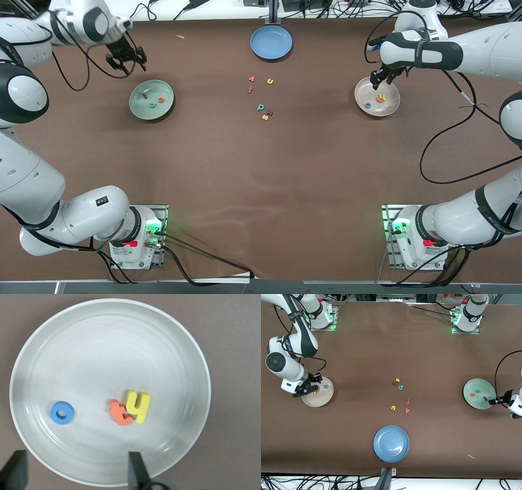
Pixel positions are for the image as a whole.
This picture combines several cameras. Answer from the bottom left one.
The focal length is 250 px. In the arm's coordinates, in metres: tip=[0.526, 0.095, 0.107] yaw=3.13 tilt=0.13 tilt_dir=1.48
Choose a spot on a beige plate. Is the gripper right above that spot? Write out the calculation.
Beige plate: at (107, 304)
Going straight down, the gripper lands at: (85, 403)
Offset right in the picture ≈ 0.023 m
Offset up in the picture ≈ 0.102 m
Picture right, in the arm's axes = (cos(yaw), sin(yaw)) = (cos(3.13), sin(3.13)) = (-1.000, 0.012)
Picture up, in the arm's axes = (-sin(yaw), cos(yaw)) = (-0.012, -1.000)
Move = offset right * picture right + offset up * picture up = 0.023 * (-1.000, 0.012) + 0.102 * (-0.012, -1.000) = (-0.024, -0.102) m
Goal = tip + move = (0.526, 0.095) + (-0.024, -0.102) = (0.502, -0.007) m
Length of the move = sqrt((-0.024)^2 + (-0.102)^2) = 0.105 m
Lined up (within 0.02 m)? 0.105 >= 0.02, so no
